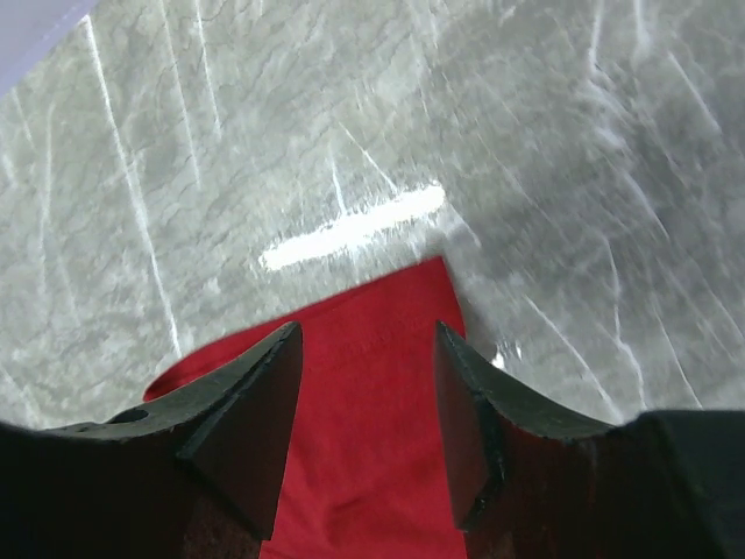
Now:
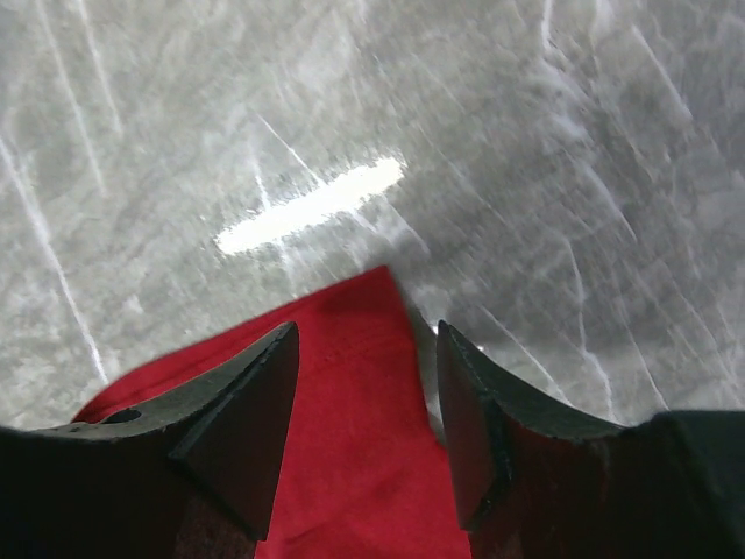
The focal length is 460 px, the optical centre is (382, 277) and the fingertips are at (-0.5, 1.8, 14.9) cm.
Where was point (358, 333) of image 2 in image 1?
[412, 316]
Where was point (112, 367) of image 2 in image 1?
[187, 342]
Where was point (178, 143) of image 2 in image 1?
[268, 145]
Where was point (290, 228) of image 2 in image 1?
[358, 221]
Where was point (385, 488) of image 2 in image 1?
[426, 465]
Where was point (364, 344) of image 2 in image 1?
[418, 326]
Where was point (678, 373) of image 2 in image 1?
[707, 365]
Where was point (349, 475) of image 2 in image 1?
[397, 447]
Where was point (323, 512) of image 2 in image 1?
[369, 482]
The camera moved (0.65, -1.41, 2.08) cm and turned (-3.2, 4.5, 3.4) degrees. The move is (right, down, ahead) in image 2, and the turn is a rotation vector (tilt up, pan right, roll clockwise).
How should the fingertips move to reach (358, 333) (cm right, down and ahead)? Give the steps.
Match in image 1: (412, 316)
Lens distortion: small
With the camera's turn undone = (412, 316) rotated by (3.2, -4.5, -3.4) degrees = (377, 289)
Disparity in y = 289 - 333 = -44 px
Pixels from centre = 289 - 277 = 12 px
Depth = (focal length * move down - pixels from centre * move ahead) / disparity = (460 * (-1.41) - 12 * 2.08) / (-44) = (-648.6 - 24.96) / (-44) = -673.56 / (-44) = 15.3 cm
Right of the camera = (x - centre x) * depth / focal length = (358 - 382) * 15.3 / 460 = -0.8 cm
Down from the camera = (y - centre y) * depth / focal length = (333 - 277) * 15.3 / 460 = 1.9 cm
Offset = (right, down, depth) - fingertips = (-0.8, 1.9, 15.3) - (-0.5, 1.8, 14.9) = (-0.3, 0.1, 0.4) cm
Between the fingers? yes
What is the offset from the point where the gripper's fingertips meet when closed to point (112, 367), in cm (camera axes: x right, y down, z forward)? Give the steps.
Match in image 1: (187, 342)
Lens distortion: small
With the camera's turn undone = (187, 342) rotated by (3.2, -4.5, -3.4) degrees = (148, 331)
Disparity in x = 148 - 112 = 36 px
Pixels from centre = 148 - 382 = -234 px
Depth = (focal length * move right - pixels from centre * move ahead) / disparity = (460 * 0.65 - (-234) * 2.08) / 36 = (299 - (-486.72)) / 36 = 785.72 / 36 = 21.8 cm
Right of the camera ≈ -13.0 cm
Down from the camera ≈ 4.3 cm
Offset = (right, down, depth) - fingertips = (-13.0, 4.3, 21.8) - (-0.5, 1.8, 14.9) = (-12.5, 2.5, 6.9) cm
Between the fingers? no
